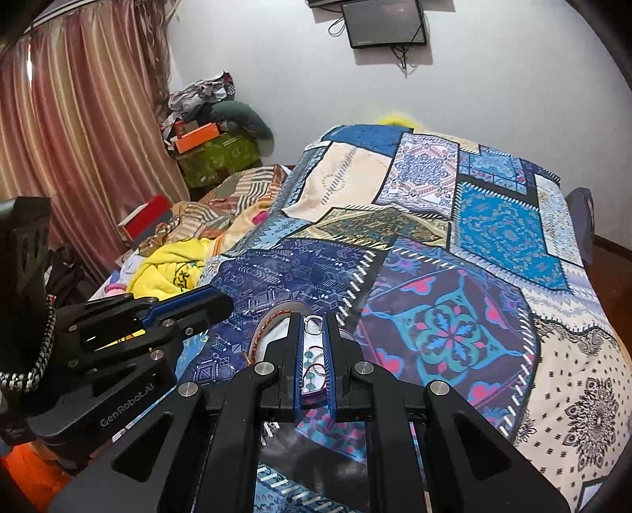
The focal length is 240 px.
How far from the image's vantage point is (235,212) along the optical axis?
0.915 m

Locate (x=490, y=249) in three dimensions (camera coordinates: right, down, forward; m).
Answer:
(0.309, -0.019, 0.328)

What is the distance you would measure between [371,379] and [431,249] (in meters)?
0.260

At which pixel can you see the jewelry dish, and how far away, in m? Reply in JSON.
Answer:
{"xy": [276, 315], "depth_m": 0.230}

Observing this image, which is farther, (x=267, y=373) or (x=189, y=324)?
(x=189, y=324)

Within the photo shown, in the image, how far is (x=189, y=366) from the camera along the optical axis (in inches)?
9.22

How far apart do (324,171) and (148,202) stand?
979 mm

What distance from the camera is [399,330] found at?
0.210 metres

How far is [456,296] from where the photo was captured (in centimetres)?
21.8

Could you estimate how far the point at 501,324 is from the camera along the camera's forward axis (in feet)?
0.606

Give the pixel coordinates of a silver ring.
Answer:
(314, 319)

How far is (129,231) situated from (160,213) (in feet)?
0.631

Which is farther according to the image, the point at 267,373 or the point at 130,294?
the point at 130,294

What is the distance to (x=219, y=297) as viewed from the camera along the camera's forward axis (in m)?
0.145

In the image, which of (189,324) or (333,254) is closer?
(189,324)

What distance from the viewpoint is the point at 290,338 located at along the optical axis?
100 millimetres

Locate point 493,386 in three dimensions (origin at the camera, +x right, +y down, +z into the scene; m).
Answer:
(0.166, 0.112, 0.148)

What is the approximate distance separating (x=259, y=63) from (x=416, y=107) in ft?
3.397

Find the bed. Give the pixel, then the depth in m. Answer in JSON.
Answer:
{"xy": [493, 236], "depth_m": 0.362}

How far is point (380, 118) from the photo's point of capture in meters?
1.170
